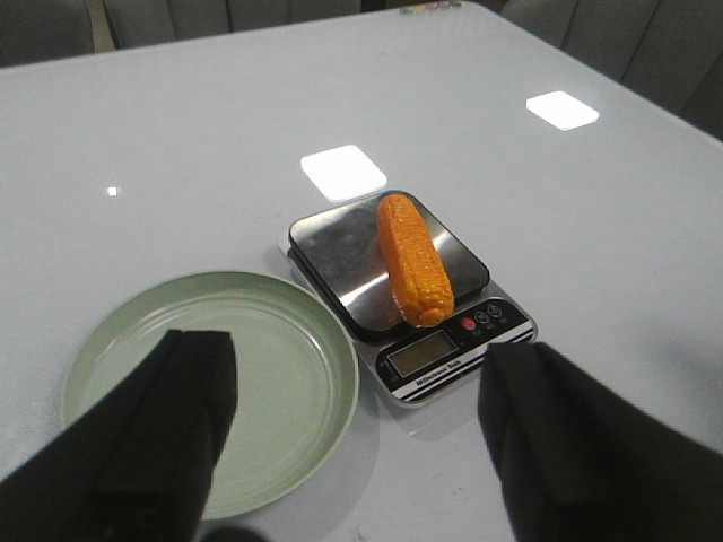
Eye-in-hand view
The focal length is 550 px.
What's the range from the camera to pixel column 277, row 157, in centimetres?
roughly 62.7 cm

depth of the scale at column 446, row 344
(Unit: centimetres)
roughly 42.7 cm

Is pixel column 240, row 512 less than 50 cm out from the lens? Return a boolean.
true

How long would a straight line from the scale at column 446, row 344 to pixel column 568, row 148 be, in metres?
roughly 0.393 m

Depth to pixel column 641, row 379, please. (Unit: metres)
roughly 0.453 m

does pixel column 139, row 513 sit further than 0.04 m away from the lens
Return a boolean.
true

